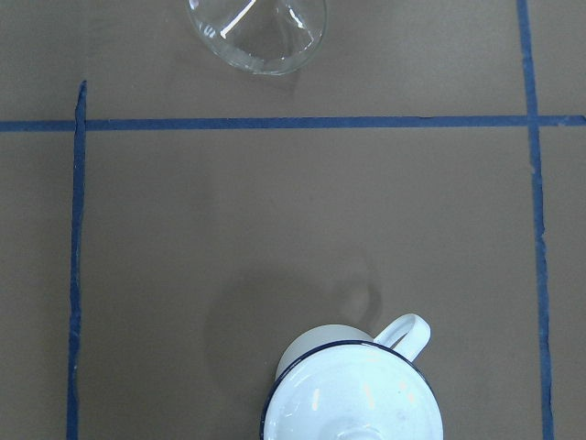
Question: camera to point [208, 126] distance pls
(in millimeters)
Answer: 383 mm

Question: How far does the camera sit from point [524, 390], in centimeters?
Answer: 37.8 cm

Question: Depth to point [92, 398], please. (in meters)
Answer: 0.362 m

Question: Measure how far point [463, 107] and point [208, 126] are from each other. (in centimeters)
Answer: 23.6 cm

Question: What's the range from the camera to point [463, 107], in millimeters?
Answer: 396 mm

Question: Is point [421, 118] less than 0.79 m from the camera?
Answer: yes

